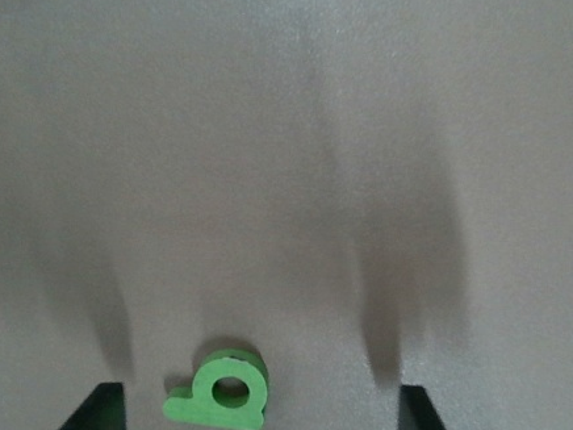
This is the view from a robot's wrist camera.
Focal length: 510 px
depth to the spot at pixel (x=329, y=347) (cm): 16.3
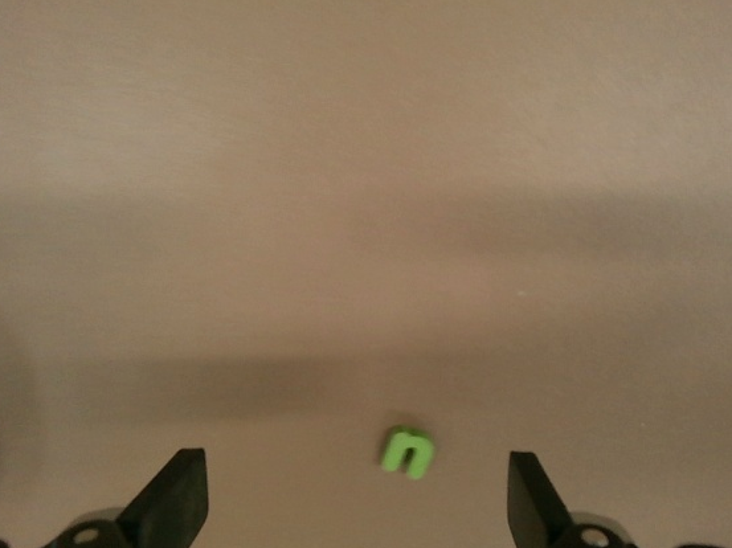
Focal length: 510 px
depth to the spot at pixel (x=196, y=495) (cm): 14.4
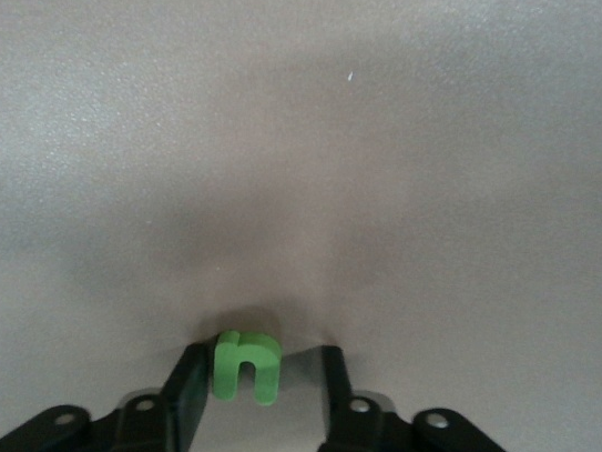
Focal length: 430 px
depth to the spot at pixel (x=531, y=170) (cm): 13.7
